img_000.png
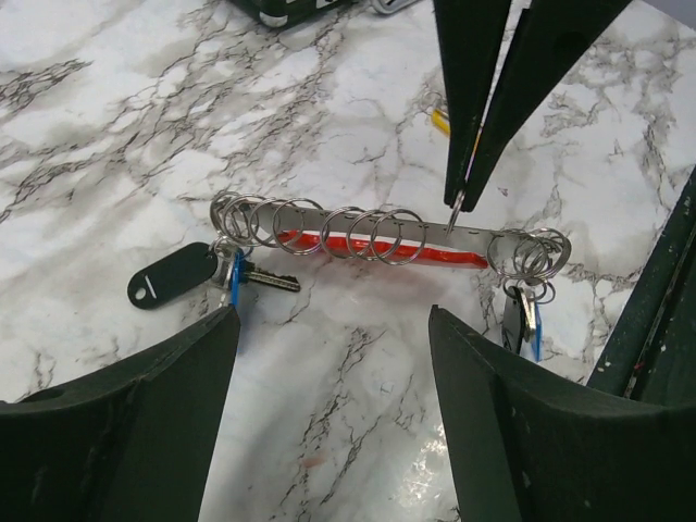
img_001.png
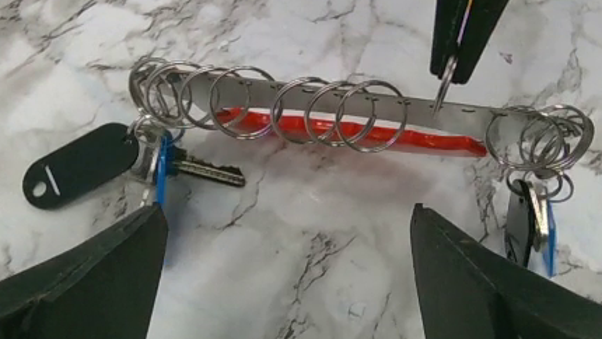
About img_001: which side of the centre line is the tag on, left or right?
left

